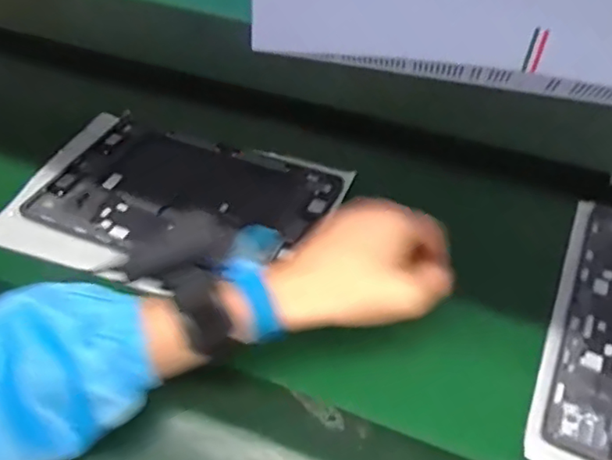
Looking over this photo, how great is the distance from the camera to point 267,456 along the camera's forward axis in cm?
38.1

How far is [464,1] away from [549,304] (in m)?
0.25

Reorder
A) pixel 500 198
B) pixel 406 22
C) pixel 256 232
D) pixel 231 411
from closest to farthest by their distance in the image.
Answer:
1. pixel 231 411
2. pixel 256 232
3. pixel 406 22
4. pixel 500 198

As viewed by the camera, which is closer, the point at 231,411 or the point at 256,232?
the point at 231,411

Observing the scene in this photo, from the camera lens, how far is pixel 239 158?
23.73 inches

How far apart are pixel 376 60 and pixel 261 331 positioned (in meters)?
0.27

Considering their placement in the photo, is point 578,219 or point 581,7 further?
point 578,219

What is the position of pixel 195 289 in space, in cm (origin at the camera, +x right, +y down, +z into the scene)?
(-7.2, 3.8, 38.6)

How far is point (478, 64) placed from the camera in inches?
19.68

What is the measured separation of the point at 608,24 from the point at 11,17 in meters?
0.91

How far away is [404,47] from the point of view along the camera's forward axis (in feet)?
1.68

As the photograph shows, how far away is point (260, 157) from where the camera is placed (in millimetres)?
601

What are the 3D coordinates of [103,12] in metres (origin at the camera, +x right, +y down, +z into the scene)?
(-0.317, -0.341, 0.931)

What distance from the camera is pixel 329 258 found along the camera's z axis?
40.4 cm

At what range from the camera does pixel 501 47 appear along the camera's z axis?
48.2 centimetres

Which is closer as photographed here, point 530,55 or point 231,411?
point 231,411

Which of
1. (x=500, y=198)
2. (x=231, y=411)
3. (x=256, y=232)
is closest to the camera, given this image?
(x=231, y=411)

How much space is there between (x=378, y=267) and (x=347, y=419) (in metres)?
0.10

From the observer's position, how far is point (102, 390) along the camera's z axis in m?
0.35

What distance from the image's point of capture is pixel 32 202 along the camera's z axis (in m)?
0.54

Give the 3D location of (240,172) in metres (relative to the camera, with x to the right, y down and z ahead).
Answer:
(-0.065, -0.056, 0.587)

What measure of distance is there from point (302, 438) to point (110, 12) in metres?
0.78

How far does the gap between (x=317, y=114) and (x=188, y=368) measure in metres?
0.35
